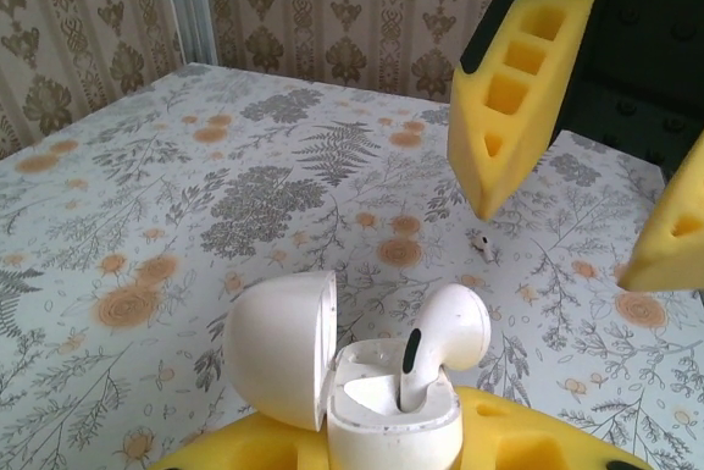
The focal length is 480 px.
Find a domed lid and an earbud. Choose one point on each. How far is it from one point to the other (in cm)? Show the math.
Domed lid: pixel (281, 322), depth ≈ 6.7 cm
Earbud: pixel (452, 330), depth ≈ 8.2 cm
Gap in the image plane ≈ 2.7 cm
Depth gap = 8.2 − 6.7 = 1.5 cm
Straight-line distance = √(gap in the image plane² + depth gap²) = √(2.7² + 1.5²) = 3.1 cm
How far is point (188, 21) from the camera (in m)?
0.76
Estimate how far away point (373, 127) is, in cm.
61.7
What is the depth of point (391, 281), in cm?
39.3
